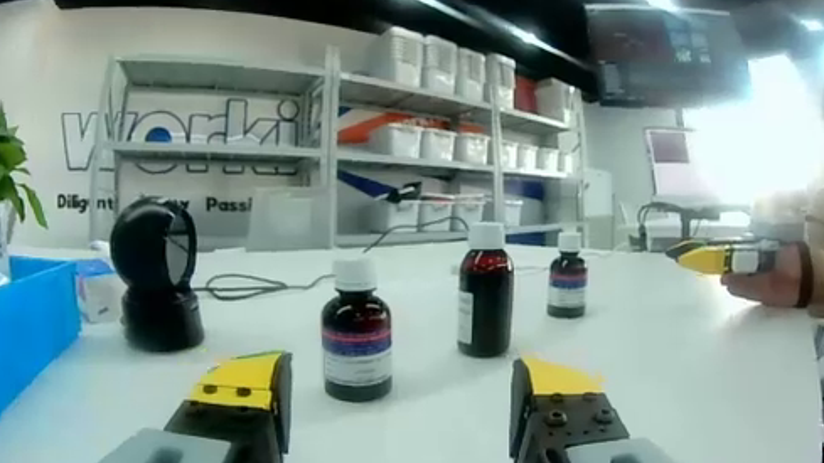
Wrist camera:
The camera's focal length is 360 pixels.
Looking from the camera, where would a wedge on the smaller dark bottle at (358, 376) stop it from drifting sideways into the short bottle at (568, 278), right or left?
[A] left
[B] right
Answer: B
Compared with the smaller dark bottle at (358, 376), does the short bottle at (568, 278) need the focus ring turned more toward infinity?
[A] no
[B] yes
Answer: B
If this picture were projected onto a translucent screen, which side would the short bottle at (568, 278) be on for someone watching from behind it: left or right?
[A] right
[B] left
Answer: B
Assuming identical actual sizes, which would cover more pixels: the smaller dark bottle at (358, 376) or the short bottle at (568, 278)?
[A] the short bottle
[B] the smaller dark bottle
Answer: B
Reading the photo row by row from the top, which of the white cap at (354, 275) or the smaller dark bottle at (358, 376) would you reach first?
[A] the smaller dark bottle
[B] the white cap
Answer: B
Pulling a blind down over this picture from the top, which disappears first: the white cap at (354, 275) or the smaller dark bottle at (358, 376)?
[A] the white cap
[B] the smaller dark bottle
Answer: A
